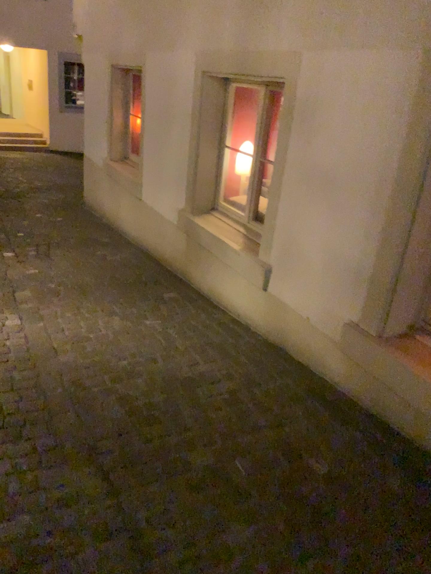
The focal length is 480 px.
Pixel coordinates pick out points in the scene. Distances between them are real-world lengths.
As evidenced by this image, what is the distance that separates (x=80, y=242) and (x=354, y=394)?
344cm

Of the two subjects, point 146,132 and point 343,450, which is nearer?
point 343,450

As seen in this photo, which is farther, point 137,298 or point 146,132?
point 146,132

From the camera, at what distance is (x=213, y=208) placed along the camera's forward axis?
3828mm

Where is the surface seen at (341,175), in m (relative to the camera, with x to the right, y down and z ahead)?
(0.60, -0.50, 2.25)

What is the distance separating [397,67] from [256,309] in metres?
1.58

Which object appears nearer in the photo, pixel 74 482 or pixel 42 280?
pixel 74 482

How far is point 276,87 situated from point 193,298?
155 centimetres

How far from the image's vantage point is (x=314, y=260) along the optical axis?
249 centimetres

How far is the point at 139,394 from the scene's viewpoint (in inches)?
90.5

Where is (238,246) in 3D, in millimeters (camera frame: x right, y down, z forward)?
(151, -221, 3105)

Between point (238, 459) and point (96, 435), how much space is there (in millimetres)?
601

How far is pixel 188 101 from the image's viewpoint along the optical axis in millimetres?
3600

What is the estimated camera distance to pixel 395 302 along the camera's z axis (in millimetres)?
2105

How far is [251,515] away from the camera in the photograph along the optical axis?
1.60 metres

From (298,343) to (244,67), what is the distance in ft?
5.60

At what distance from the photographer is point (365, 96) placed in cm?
206

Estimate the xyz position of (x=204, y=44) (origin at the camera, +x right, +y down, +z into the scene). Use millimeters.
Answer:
(-73, -1666, 3375)

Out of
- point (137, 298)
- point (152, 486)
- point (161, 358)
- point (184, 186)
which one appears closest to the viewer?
point (152, 486)

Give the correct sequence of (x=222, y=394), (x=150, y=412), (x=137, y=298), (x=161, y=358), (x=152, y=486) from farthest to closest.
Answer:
(x=137, y=298) > (x=161, y=358) > (x=222, y=394) > (x=150, y=412) > (x=152, y=486)

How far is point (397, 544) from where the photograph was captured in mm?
1522

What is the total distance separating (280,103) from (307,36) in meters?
0.39

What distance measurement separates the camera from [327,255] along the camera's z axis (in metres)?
2.40
